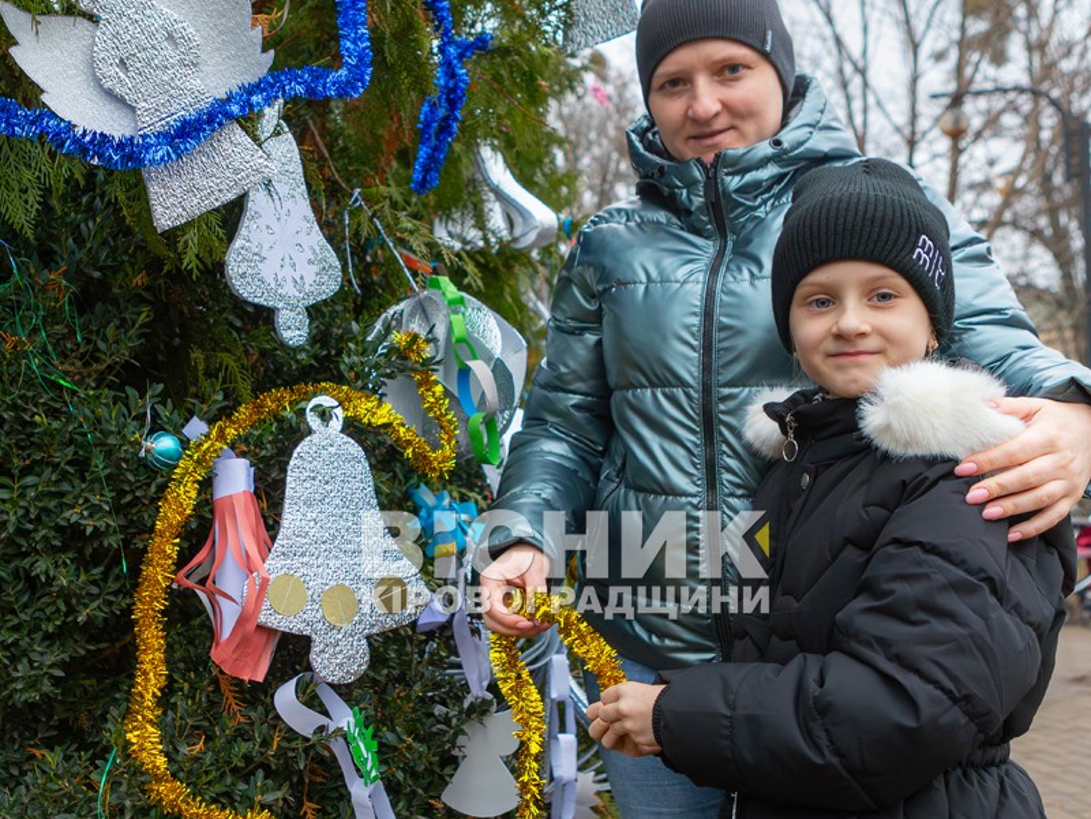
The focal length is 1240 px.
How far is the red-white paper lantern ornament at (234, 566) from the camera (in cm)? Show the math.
Endpoints: (225, 450), (245, 680)
Physical size ≈ 36.8 cm
Size in pixels = √((245 - 225)² + (680 - 450)²) = 231 px
Depth = focal length · physical size / size in pixels = 1240 · 36.8 / 231 = 197.5 cm
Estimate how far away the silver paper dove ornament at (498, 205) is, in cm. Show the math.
Endpoints: (435, 220), (562, 220)
Physical size ≈ 28.7 cm
Size in pixels = 562 - 435 = 127 px
Depth = focal length · physical size / size in pixels = 1240 · 28.7 / 127 = 280.2 cm
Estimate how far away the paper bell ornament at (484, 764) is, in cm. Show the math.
Endpoints: (486, 715), (485, 818)
Physical size ≈ 18.0 cm
Size in pixels = √((486 - 485)² + (818 - 715)²) = 103 px
Depth = focal length · physical size / size in pixels = 1240 · 18.0 / 103 = 216.7 cm
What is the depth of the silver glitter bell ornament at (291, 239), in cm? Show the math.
Endpoints: (276, 104), (299, 345)
Physical size ≈ 38.3 cm
Size in pixels = √((299 - 276)² + (345 - 104)²) = 242 px
Depth = focal length · physical size / size in pixels = 1240 · 38.3 / 242 = 196.2 cm
